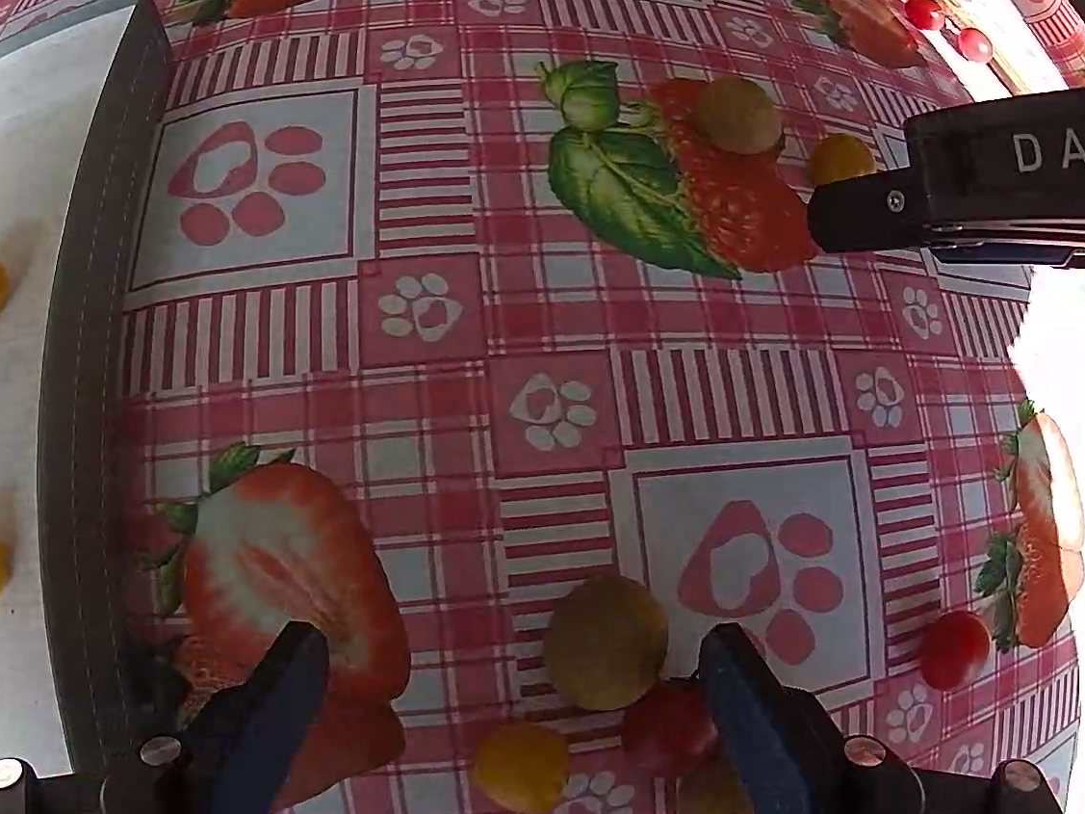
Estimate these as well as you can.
Would the robot find the brownish-yellow fruit located at (x=605, y=642) narrow enough for its fingers, which open to 10 mm? Answer in JSON.

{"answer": false}

Considering the location of the small fruit located at (x=525, y=759), what displacement along the camera's left/right, up/down and forward/back would the red fruit located at (x=669, y=738) need to reach it? [mm] Roughly is fine. Count left and down and forward as positive. Answer in JSON.

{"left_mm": 30, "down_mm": 3, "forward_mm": -2}

The location of the brownish-yellow fruit located at (x=605, y=642): how do I move the red fruit located at (x=669, y=738) there, using the camera's left/right, up/down and forward/back? [mm] Roughly is fine. Use signs: + is left and down and forward. Answer in JSON.

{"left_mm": 15, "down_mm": -23, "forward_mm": 0}

